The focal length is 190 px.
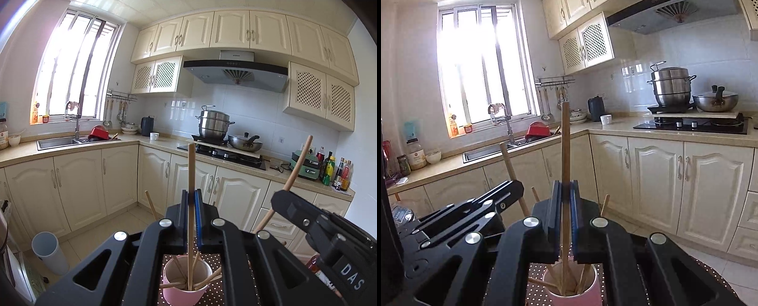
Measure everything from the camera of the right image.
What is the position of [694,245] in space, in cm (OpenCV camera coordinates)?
(81.8, 62.9, 92.2)

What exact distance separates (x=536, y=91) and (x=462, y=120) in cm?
80.1

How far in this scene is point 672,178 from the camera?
3.230ft

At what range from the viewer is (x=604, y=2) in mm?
1065

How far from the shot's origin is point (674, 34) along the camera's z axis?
1.106 metres

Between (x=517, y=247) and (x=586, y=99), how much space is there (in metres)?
2.200

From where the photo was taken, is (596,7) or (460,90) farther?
(460,90)

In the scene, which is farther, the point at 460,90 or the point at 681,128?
the point at 460,90

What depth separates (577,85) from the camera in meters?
2.064

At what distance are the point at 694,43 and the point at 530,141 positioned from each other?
4.971 feet

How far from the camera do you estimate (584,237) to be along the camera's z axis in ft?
0.247

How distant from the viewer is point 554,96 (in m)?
1.942

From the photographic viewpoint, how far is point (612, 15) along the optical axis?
99.4 cm

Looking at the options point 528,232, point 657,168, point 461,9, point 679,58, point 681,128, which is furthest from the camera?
point 461,9

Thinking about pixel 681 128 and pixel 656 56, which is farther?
pixel 656 56

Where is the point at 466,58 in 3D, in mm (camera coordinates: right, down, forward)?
(-1011, -913, 1465)

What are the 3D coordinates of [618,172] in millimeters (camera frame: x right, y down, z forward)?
(369, 146, 1374)

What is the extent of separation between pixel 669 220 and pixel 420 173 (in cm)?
173.6

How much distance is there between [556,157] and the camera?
4.551 ft

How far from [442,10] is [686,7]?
217.8cm

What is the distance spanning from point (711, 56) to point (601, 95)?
4.361 ft

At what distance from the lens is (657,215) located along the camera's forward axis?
3.823ft

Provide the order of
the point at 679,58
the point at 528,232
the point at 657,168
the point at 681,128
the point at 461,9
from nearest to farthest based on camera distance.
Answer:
1. the point at 528,232
2. the point at 681,128
3. the point at 657,168
4. the point at 679,58
5. the point at 461,9
